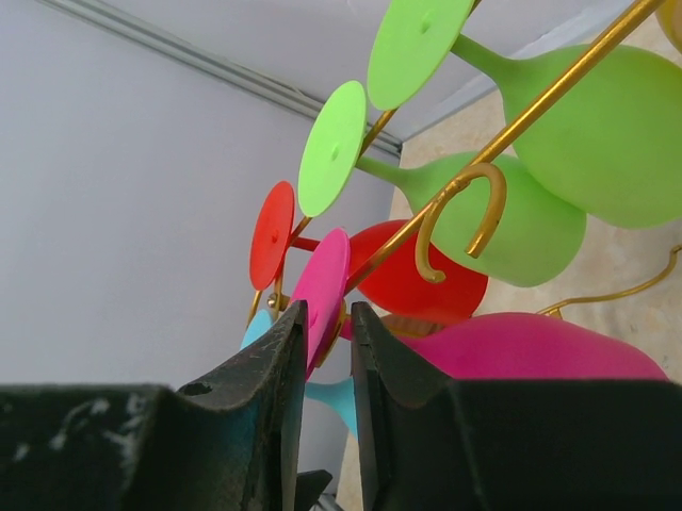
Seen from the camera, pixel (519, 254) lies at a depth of 25.3 cm.
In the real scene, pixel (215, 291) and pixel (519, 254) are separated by 58.7 cm, point to point.
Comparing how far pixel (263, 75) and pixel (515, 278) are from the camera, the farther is pixel (263, 75).
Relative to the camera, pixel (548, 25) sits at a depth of 56.4 cm.
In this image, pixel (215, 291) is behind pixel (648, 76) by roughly 55.3 cm.
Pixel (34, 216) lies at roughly 62.9 cm from the camera.
